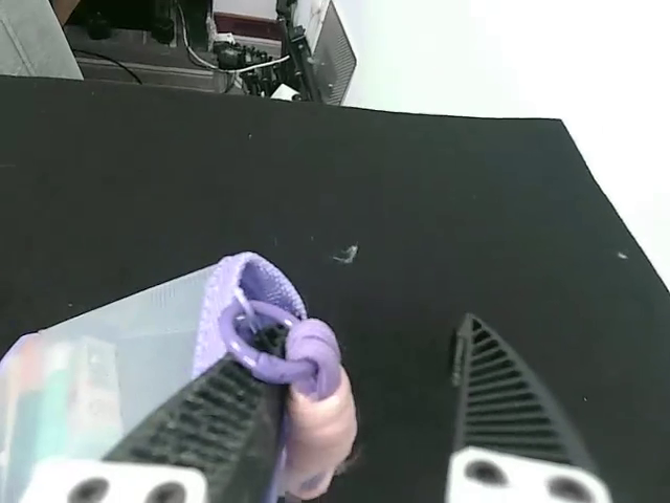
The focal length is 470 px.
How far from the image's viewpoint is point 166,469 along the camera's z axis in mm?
77

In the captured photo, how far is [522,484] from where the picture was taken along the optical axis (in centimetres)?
7.6

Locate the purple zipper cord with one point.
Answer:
[304,351]

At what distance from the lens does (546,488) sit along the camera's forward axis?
0.075 metres

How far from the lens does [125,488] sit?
7.3cm

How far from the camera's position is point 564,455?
0.267 feet

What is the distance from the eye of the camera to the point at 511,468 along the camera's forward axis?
0.255ft

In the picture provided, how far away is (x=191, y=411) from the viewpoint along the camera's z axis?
0.091m

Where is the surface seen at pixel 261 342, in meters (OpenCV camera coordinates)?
(-0.017, 0.024, 0.117)

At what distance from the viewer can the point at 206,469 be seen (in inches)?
3.14

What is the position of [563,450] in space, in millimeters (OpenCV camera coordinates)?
(41, 35, 82)
